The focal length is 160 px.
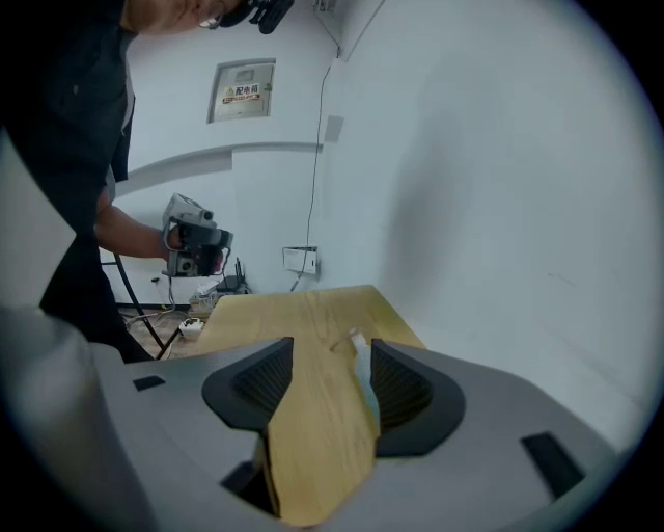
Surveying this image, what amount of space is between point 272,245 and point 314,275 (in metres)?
0.456

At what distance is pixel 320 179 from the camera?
3.619ft

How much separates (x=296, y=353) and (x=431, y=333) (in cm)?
35.1

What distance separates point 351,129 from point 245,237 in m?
1.066

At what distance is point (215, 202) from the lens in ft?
3.453

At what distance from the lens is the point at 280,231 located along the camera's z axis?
3.938ft

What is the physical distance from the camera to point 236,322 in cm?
40.4

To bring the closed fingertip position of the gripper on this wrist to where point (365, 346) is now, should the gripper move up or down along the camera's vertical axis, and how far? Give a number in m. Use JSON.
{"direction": "down", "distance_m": 0.143}

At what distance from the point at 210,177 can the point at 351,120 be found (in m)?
1.115

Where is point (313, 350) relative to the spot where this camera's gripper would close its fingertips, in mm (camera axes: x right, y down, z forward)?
(-37, 163, 245)

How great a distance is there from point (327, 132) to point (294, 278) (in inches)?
47.54

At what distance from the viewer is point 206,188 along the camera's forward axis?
99.5 centimetres

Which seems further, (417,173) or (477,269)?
(417,173)

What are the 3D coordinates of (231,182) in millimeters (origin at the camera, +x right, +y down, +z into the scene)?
(-785, -627, 1029)

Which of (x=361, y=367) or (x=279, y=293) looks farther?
(x=279, y=293)

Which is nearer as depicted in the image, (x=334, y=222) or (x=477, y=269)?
(x=477, y=269)

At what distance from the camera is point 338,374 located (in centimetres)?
29.7

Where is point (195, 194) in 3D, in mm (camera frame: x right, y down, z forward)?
(-1119, -554, 985)

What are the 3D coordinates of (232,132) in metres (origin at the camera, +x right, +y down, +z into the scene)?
(-0.693, -0.908, 0.797)

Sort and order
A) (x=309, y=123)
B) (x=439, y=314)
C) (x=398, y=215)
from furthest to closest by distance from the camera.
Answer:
(x=309, y=123) → (x=398, y=215) → (x=439, y=314)

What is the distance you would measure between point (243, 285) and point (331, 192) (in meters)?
1.063

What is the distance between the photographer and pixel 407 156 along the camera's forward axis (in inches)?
15.21

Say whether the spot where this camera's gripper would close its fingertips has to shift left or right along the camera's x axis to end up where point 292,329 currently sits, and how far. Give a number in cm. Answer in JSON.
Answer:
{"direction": "left", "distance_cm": 10.4}

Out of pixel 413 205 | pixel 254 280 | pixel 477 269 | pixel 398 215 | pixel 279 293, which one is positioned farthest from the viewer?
pixel 254 280

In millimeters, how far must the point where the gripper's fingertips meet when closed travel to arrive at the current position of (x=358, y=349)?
278

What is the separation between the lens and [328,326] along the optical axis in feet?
1.417

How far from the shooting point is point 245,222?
1121 millimetres
